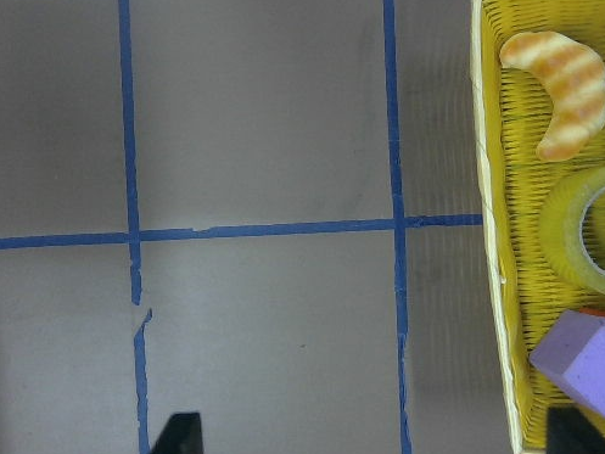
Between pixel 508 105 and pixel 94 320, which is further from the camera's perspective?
pixel 94 320

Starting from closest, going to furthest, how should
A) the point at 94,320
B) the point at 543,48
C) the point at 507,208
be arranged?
the point at 543,48 → the point at 507,208 → the point at 94,320

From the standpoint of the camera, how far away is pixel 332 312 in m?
0.52

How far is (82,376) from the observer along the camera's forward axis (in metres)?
0.54

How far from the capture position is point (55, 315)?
53.8cm

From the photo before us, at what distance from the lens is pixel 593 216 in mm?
501

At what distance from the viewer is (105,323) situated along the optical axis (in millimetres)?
535

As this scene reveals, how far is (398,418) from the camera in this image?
52.2 centimetres

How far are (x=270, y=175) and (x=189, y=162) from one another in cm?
7.6

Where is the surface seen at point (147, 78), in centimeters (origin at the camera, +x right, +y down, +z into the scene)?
(-14.1, -13.6, 52.3)

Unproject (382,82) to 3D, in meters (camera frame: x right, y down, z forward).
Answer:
(0.073, -0.132, 0.511)

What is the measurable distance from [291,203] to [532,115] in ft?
0.76

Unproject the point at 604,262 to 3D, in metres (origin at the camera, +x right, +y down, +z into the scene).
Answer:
(0.274, 0.032, 0.502)

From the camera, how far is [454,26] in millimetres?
505

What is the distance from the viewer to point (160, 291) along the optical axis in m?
0.53

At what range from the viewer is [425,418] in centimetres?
52.1

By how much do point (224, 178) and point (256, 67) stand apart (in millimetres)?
105

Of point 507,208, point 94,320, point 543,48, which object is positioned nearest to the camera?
point 543,48

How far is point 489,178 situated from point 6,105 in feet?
1.43

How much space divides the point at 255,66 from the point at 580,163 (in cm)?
30.8

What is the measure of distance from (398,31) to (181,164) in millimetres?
233

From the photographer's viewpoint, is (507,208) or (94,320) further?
(94,320)

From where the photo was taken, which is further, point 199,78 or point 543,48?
point 199,78
